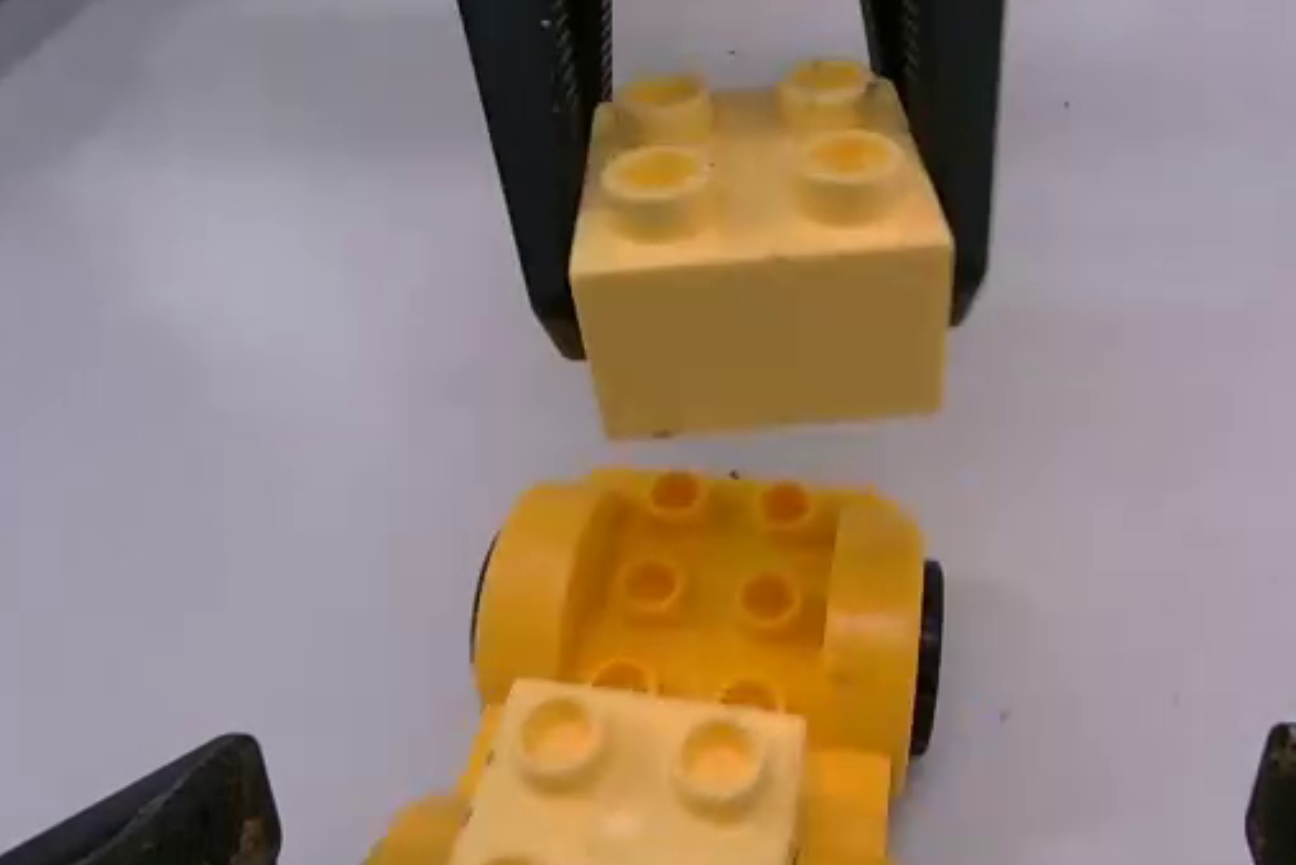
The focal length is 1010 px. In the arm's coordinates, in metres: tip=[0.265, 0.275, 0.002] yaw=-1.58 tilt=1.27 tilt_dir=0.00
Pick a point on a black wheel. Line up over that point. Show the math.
Black wheel: at (927, 674)
Spot straight below the gripper: (765, 791)
Offset right in the image ~ 0.021 m
Offset up in the image ~ 0.025 m
Image right, in the arm's axes = (cos(yaw), sin(yaw)) = (cos(-1.58), sin(-1.58)) = (-0.009, -1.000)
Image up, in the arm's axes = (-sin(yaw), cos(yaw)) = (1.000, -0.009)
Move = offset right * image right + offset up * image up = 0.021 * (-0.009, -1.000) + 0.025 * (1.000, -0.009) = (0.025, -0.021) m
New position = tip + move = (0.265, 0.275) + (0.025, -0.021) = (0.290, 0.254) m
Distance to move = sqrt(0.025**2 + (-0.021)**2) = 0.033 m
Lined up before moving (within 0.02 m)? 0.033 >= 0.02, so no
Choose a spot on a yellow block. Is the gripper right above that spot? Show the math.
Yellow block: at (679, 585)
Spot straight below the gripper: (765, 791)
Offset right in the image ~ -0.011 m
Offset up in the image ~ 0.033 m
Image right, in the arm's axes = (cos(yaw), sin(yaw)) = (cos(-1.58), sin(-1.58)) = (-0.009, -1.000)
Image up, in the arm's axes = (-sin(yaw), cos(yaw)) = (1.000, -0.009)
Move = offset right * image right + offset up * image up = -0.011 * (-0.009, -1.000) + 0.033 * (1.000, -0.009) = (0.033, 0.011) m
New position = tip + move = (0.265, 0.275) + (0.033, 0.011) = (0.298, 0.286) m
Distance to move = sqrt(0.033**2 + 0.011**2) = 0.035 m
Lined up (within 0.02 m)? 0.035 >= 0.02, so no
